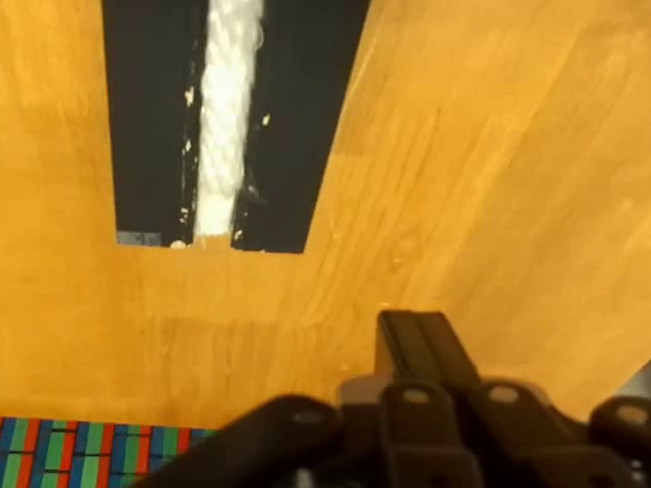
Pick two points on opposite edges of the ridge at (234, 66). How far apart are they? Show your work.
Real span ≈ 1.4 cm
Endpoints: (204, 64), (255, 69)
Span in pixels = √((255 − 204)² + (69 − 64)²) = 51 px
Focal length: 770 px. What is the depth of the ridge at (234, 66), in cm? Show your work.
Depth = focal length × real span ÷ span in pixels = 770 × 1.4 ÷ 51 = 21.1 cm
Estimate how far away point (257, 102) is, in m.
0.22
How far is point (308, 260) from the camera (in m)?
0.39
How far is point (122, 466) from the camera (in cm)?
81.9
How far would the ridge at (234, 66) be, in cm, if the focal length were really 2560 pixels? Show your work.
Depth = focal length × real span ÷ span in pixels = 2560 × 1.4 ÷ 51 = 70.3 cm
